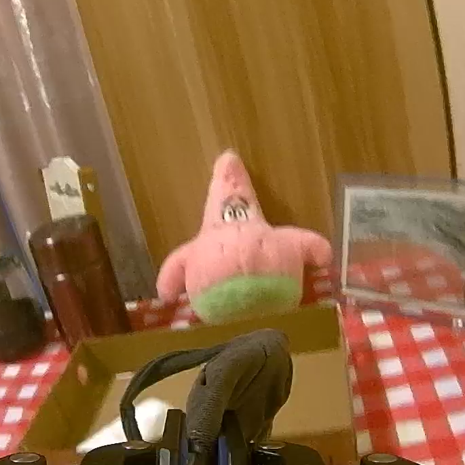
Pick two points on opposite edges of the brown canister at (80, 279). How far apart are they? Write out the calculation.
Actual size ≈ 10.4 cm
Endpoints: (44, 291), (112, 269)
Size in pixels = √((112 − 44)² + (291 − 269)²) = 71 px
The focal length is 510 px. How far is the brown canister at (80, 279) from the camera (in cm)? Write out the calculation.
Depth = focal length × actual size / size in pixels = 510 × 10.4 / 71 = 74.7 cm
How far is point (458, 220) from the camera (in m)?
0.537
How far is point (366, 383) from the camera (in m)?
0.538
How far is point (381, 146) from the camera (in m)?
0.694
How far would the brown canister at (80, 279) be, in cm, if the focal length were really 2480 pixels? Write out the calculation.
Depth = focal length × actual size / size in pixels = 2480 × 10.4 / 71 = 363.3 cm
